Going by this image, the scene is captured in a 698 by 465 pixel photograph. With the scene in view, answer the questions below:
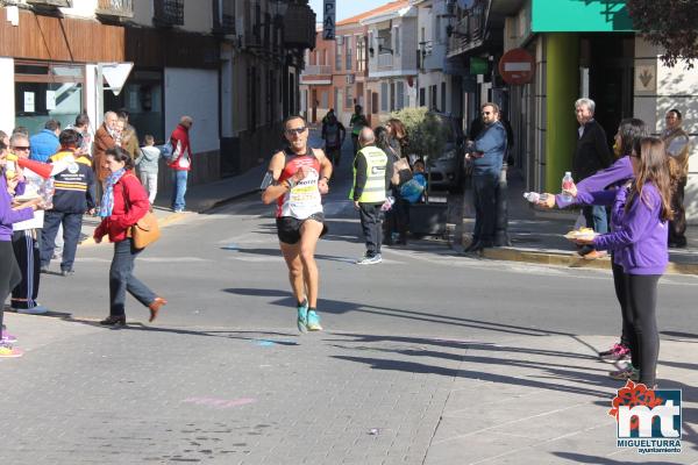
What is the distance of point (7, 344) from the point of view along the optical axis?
32.5 ft

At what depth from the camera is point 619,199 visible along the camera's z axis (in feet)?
28.1

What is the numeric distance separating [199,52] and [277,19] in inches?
645

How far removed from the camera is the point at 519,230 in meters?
19.8

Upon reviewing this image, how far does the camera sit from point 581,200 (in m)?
8.90

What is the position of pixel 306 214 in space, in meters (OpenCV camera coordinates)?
(-0.35, -0.15, 10.70)

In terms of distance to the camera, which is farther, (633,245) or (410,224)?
(410,224)

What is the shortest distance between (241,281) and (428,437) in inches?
298

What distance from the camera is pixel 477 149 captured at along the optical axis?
17000 millimetres

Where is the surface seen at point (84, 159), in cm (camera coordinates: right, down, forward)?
(-304, -84, 1500)

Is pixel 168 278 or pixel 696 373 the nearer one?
pixel 696 373

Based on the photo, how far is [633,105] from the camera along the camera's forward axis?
70.7 ft

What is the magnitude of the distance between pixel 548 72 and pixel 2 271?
14.4 meters

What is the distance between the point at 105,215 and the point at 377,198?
5.73 m

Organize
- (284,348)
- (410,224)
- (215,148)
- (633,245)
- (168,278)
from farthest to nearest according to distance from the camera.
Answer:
(215,148), (410,224), (168,278), (284,348), (633,245)

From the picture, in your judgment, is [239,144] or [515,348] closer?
[515,348]

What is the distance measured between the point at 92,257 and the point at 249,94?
24178 mm

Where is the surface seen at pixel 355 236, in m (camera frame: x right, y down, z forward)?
(0.10, 0.06, 19.77)

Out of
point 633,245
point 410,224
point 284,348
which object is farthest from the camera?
point 410,224

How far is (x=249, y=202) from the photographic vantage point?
2916 centimetres

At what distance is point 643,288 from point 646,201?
547 mm

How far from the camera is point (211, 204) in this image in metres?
27.2

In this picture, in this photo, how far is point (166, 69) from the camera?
101ft
